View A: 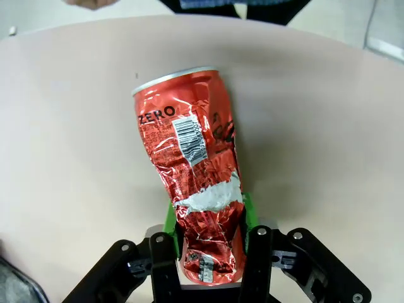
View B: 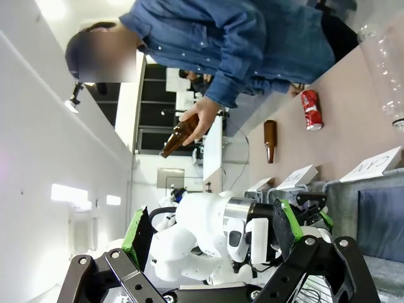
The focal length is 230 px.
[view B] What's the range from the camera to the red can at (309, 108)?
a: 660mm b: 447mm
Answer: a
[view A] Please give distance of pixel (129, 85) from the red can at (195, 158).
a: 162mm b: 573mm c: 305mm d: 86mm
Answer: d
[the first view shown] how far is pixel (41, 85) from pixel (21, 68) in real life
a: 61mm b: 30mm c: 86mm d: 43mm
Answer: d
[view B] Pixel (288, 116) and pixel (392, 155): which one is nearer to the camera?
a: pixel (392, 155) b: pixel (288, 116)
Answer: a
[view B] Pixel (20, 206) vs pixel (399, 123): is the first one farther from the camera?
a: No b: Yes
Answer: b
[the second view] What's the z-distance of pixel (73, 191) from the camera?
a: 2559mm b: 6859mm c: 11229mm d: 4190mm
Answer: a
